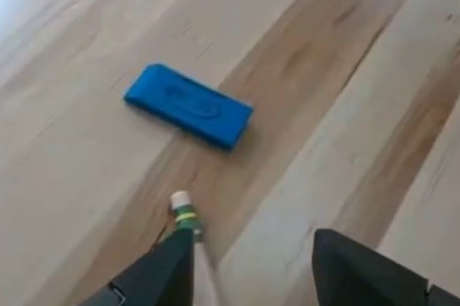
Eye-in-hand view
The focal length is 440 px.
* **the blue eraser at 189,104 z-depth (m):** 0.18
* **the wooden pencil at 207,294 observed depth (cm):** 16
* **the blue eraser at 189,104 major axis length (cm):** 5
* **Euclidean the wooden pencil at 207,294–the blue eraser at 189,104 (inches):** 3
